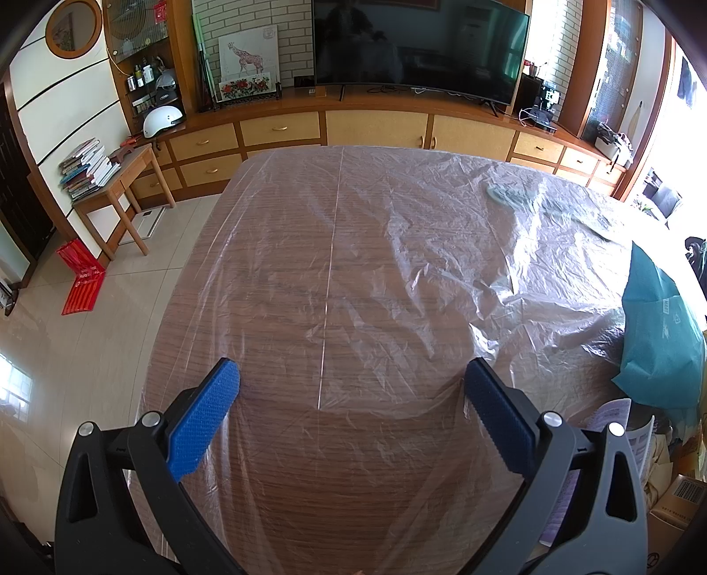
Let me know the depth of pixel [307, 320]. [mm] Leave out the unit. 122
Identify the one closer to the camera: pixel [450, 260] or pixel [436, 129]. pixel [450, 260]
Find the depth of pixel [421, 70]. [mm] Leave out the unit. 1134
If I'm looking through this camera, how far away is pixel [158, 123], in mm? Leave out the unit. 1086
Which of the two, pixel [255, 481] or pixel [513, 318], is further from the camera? pixel [513, 318]
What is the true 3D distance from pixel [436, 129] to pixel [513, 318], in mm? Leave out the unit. 1489
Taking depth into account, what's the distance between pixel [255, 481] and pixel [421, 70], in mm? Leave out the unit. 1735
